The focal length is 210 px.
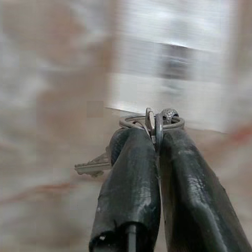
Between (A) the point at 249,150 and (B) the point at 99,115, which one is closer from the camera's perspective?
(B) the point at 99,115

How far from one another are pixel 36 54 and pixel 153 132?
0.105 m

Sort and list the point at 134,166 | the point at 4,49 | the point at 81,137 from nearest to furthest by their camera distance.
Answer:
the point at 134,166 → the point at 4,49 → the point at 81,137

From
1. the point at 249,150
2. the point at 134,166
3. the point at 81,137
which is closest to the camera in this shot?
the point at 134,166

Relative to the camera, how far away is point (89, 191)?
19.0 centimetres

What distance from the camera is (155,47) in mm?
153

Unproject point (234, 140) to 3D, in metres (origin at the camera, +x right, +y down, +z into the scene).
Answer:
(0.104, 0.013, 0.194)

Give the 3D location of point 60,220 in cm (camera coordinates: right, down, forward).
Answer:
(-6.1, 8.8, 19.9)

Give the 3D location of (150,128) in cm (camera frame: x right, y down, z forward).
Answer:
(1.1, 0.1, 9.2)

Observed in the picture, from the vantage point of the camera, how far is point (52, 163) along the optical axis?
0.176 m

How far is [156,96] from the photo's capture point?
0.166 m

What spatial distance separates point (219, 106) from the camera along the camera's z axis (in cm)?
17.8

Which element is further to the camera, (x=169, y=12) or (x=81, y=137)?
(x=81, y=137)

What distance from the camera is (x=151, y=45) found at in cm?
15.1

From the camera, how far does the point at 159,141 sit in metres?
0.083

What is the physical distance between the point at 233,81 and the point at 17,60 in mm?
167

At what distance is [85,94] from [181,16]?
3.58 inches

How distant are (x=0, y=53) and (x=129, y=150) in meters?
0.125

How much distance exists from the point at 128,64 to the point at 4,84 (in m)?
0.088

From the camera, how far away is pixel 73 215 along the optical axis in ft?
0.650

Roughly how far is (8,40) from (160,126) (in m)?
0.119

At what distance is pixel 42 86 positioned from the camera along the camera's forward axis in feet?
0.502

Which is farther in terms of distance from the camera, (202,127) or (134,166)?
(202,127)
